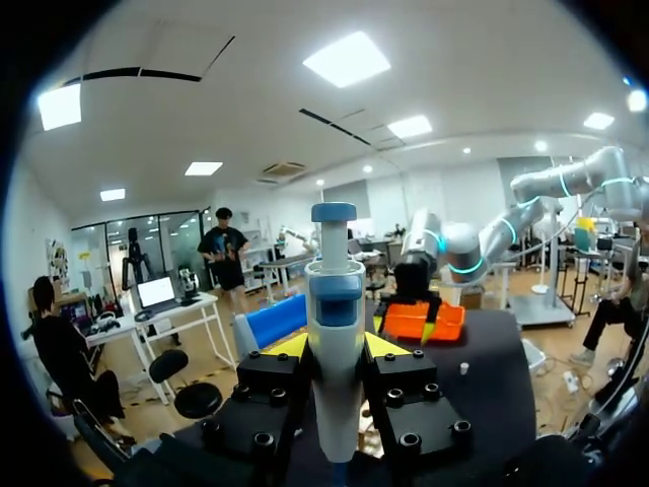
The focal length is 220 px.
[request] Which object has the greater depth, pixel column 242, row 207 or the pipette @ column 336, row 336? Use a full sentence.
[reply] Given pixel column 242, row 207 and the pipette @ column 336, row 336, the farther one from the lens is pixel column 242, row 207.
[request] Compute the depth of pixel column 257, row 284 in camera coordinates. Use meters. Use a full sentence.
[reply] The camera's distance to pixel column 257, row 284 comes out to 4.70 m.
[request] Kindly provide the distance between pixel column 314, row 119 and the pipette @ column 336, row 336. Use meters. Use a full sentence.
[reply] The real-world distance between pixel column 314, row 119 and the pipette @ column 336, row 336 is approximately 2.90 m.
